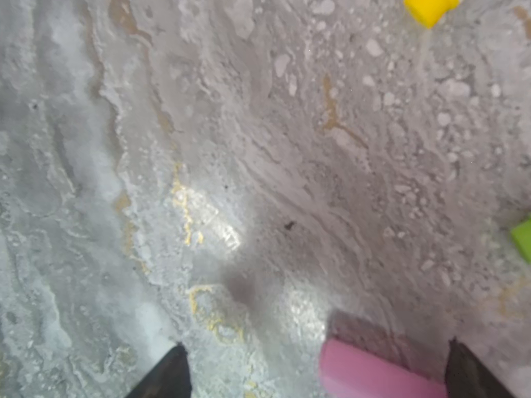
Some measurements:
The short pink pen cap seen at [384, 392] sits 0.021 meters from the gripper's fingertips.
